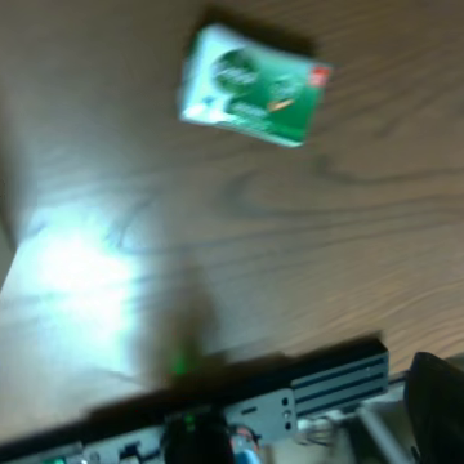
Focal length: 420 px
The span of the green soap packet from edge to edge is 2 inches.
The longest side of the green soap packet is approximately 4 inches.
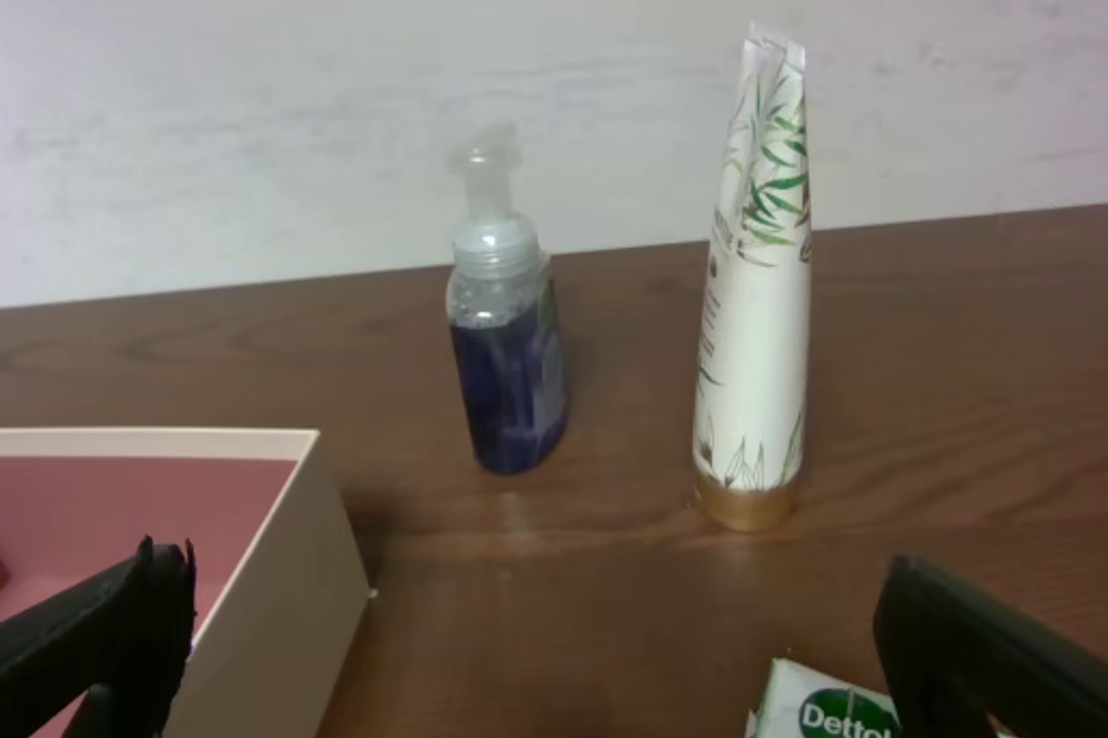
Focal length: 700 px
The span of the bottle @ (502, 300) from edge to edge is 2 inches.
